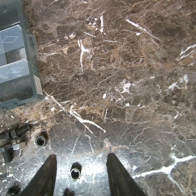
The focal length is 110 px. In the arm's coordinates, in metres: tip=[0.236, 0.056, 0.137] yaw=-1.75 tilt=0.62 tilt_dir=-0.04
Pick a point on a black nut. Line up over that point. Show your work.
Black nut: pixel (75, 173)
Spot straight below the gripper: (88, 134)
Offset right in the picture ≈ -0.025 m
Offset up in the picture ≈ -0.068 m
Picture right, in the arm's axes = (cos(yaw), sin(yaw)) = (cos(-1.75), sin(-1.75)) = (-0.178, -0.984)
Picture up, in the arm's axes = (-sin(yaw), cos(yaw)) = (0.984, -0.178)
Move = offset right * picture right + offset up * picture up = -0.025 * (-0.178, -0.984) + (-0.068) * (0.984, -0.178) = (-0.062, 0.037) m
Goal = tip + move = (0.236, 0.056) + (-0.062, 0.037) = (0.174, 0.093) m
Length of the move = sqrt((-0.062)^2 + 0.037^2) = 0.072 m
Already lined up (within 0.02 m)? 0.072 >= 0.02, so no
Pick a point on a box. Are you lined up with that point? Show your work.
Box: pixel (35, 81)
Spot straight below the gripper: (88, 134)
Offset right in the picture ≈ -0.096 m
Offset up in the picture ≈ 0.092 m
Picture right, in the arm's axes = (cos(yaw), sin(yaw)) = (cos(-1.75), sin(-1.75)) = (-0.178, -0.984)
Picture up, in the arm's axes = (-sin(yaw), cos(yaw)) = (0.984, -0.178)
Move = offset right * picture right + offset up * picture up = -0.096 * (-0.178, -0.984) + 0.092 * (0.984, -0.178) = (0.108, 0.078) m
Goal = tip + move = (0.236, 0.056) + (0.108, 0.078) = (0.344, 0.134) m
Length of the move = sqrt(0.108^2 + 0.078^2) = 0.133 m
Lined up (within 0.02 m)? 0.133 >= 0.02, so no
